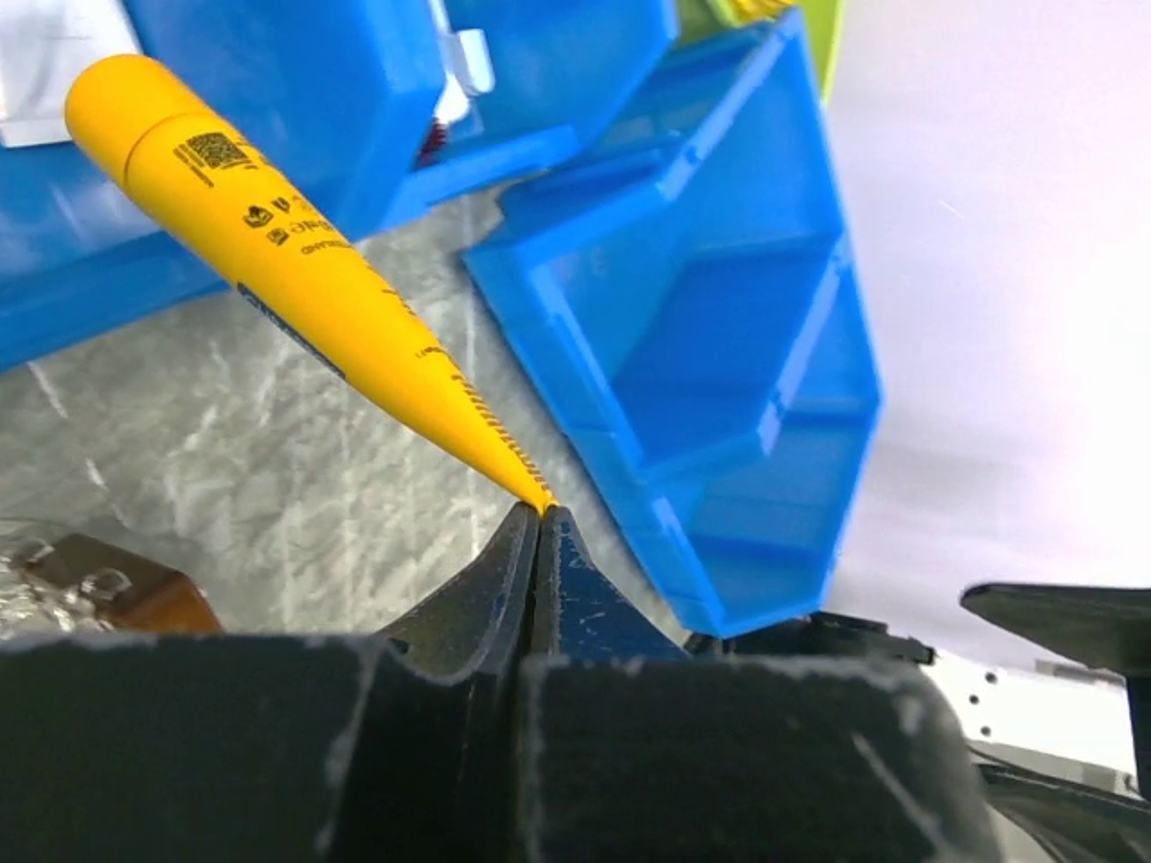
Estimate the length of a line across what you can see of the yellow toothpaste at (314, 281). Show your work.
Physical span ≈ 12.9 cm
Endpoints: (84, 74), (553, 496)
Span in the image = √((553 - 84)² + (496 - 74)²) = 631 px
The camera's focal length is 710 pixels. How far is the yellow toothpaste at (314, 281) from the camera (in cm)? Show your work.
Depth = focal length × physical span / span in the image = 710 × 12.9 / 631 = 14.5 cm
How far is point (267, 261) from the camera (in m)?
0.145
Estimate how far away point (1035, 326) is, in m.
0.627
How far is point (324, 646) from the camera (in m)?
0.035
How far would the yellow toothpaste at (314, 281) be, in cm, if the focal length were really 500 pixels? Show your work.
Depth = focal length × physical span / span in the image = 500 × 12.9 / 631 = 10.2 cm
